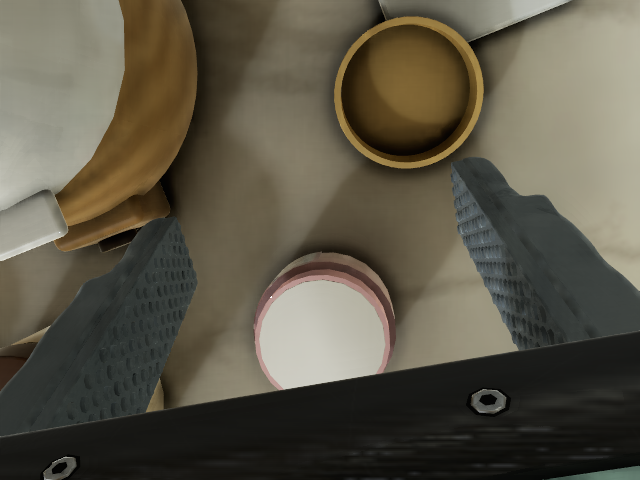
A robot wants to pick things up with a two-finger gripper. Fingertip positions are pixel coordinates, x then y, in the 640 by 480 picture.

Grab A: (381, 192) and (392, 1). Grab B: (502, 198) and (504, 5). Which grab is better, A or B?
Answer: A

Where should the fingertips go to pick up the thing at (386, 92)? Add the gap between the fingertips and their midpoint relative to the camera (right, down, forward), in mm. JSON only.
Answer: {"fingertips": [[323, 55], [487, 145]], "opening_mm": 82, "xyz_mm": [37, -61, 263]}

